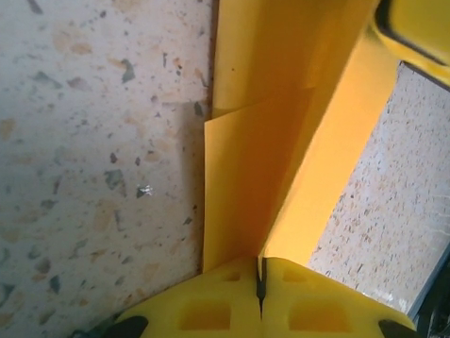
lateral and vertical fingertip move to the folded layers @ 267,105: right 0.0 inches and up 1.6 inches
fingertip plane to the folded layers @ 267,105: 0.5 inches
